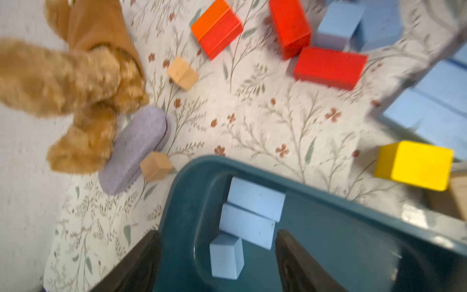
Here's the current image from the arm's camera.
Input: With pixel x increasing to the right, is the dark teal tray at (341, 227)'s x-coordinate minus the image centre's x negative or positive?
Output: Positive.
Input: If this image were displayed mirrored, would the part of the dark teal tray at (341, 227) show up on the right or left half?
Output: Left.
